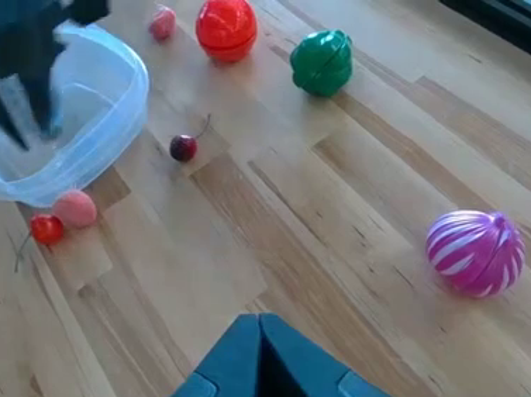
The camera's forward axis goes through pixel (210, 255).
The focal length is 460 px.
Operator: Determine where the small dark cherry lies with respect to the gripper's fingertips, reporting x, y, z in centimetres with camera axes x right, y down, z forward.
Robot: (-3.6, -10.9, 27.3)
